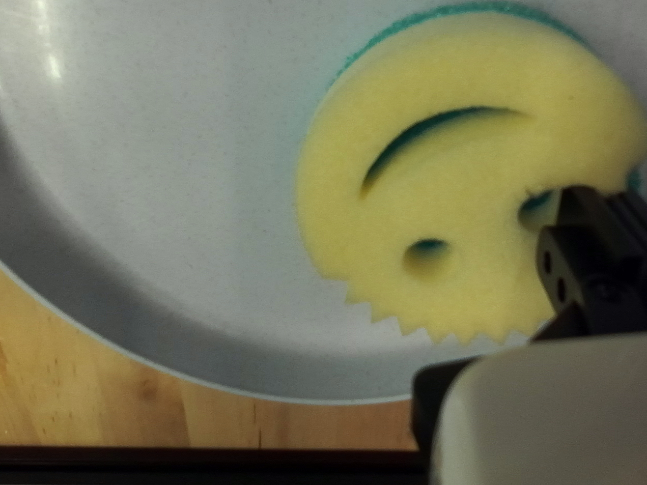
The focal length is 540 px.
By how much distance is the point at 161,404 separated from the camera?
260 mm

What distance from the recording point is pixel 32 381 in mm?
254

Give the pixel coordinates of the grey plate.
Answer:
(148, 143)

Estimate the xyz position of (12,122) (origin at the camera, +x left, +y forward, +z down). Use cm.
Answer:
(10.0, 18.5, -3.9)

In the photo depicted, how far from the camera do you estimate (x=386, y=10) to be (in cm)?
16.0

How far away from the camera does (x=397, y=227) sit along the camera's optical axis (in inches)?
5.99

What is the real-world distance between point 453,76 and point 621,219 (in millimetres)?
54

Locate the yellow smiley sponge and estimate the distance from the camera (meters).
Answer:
(463,164), 0.140 meters

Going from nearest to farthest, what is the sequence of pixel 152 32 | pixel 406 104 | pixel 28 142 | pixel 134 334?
pixel 406 104, pixel 152 32, pixel 28 142, pixel 134 334

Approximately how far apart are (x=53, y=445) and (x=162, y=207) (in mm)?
153

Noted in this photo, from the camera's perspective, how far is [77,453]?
10.98 inches

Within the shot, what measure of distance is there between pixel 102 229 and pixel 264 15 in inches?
3.86

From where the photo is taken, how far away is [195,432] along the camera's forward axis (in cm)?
27.0

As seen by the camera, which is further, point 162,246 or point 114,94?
point 162,246

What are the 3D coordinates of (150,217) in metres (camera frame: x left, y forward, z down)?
(0.061, 0.201, -0.009)

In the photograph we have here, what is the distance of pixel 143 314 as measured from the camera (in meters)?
0.215

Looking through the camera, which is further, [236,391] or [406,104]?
[236,391]

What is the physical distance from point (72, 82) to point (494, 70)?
0.130 meters

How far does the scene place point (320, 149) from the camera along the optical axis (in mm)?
143
